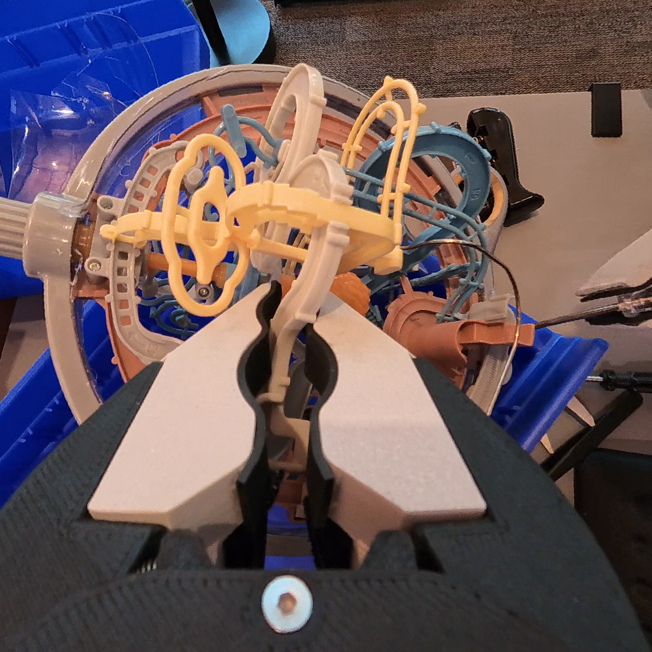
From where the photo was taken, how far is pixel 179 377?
8.7 centimetres

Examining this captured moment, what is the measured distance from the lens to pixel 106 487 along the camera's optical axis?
6.4 cm

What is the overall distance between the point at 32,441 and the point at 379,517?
25.1cm

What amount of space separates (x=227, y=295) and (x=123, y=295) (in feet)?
0.13

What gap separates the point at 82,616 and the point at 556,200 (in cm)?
35.0

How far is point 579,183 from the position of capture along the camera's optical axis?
0.31m

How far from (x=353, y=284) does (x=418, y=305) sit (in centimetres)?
4.0

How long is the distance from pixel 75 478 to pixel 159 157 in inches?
4.47

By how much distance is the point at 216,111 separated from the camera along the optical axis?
0.17 meters

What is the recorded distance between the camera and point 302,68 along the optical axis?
0.13 meters

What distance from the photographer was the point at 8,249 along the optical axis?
4.83 inches

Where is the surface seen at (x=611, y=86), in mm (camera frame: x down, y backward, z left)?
(-180, -322, -213)

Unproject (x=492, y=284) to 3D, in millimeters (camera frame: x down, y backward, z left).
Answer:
(-22, -214, -84)

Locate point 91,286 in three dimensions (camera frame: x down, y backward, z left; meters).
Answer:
(-0.014, -0.130, 0.080)

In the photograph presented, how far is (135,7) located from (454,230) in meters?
0.31

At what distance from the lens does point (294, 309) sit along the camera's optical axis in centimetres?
10.5

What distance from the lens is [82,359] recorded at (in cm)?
13.2

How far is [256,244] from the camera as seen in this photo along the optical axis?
4.34 inches
